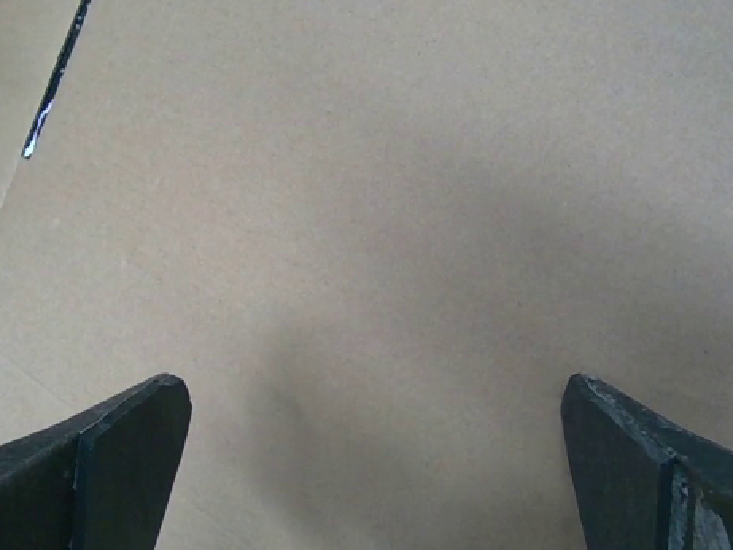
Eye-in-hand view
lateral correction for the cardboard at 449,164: right
